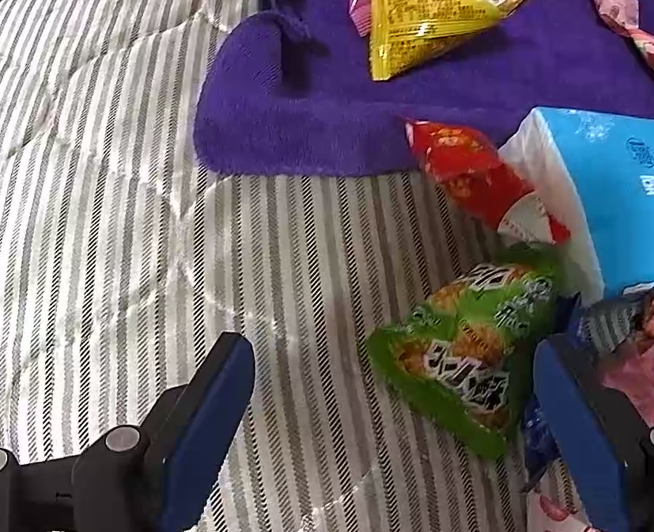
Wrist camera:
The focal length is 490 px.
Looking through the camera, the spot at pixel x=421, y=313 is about 7.4 in away.
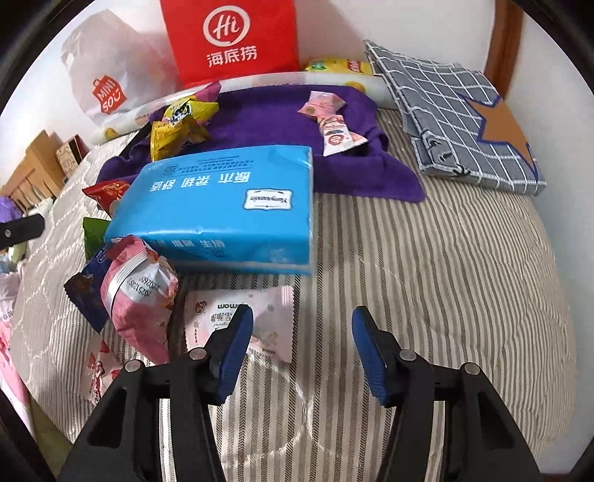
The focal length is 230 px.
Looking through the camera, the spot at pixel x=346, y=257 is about 6.8 in away.
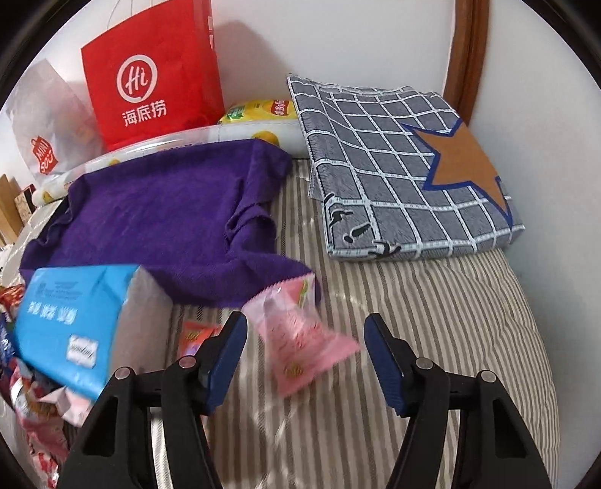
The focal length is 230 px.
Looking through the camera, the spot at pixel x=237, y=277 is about 5.7 in away.
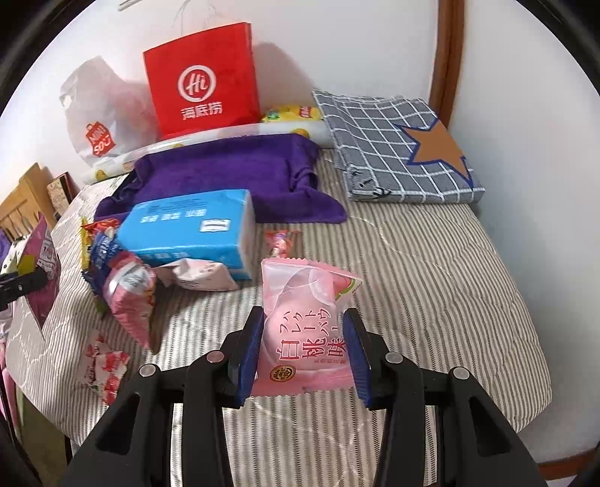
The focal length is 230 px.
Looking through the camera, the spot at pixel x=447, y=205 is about 12.6 in away.
